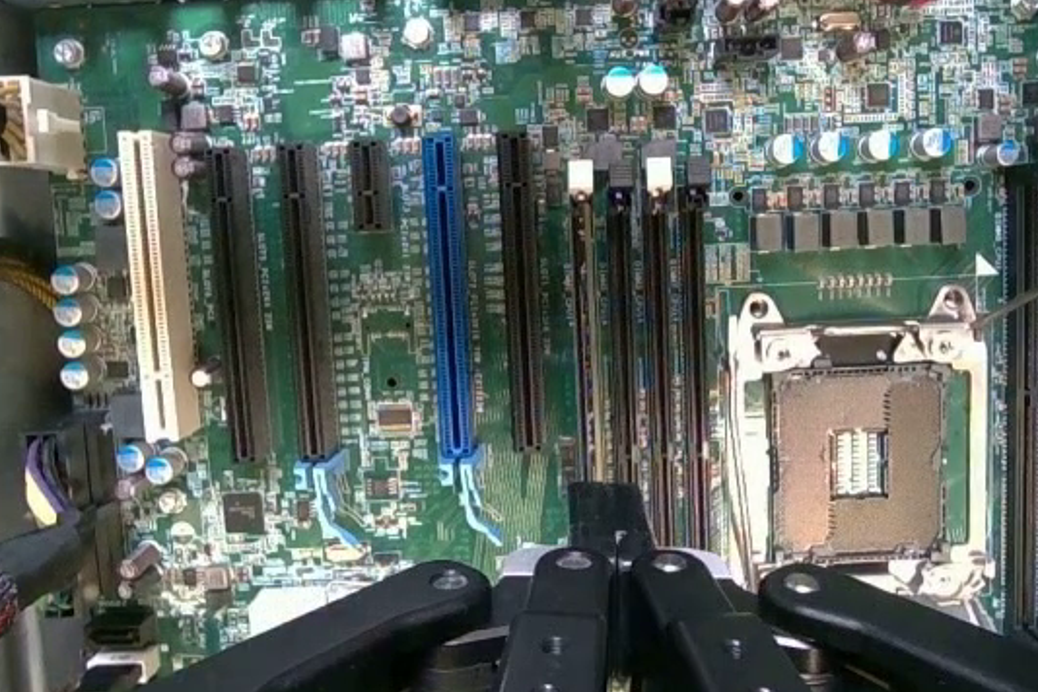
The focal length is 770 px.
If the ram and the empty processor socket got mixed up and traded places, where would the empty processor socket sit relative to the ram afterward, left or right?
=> left
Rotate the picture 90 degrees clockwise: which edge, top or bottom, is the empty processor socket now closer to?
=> bottom
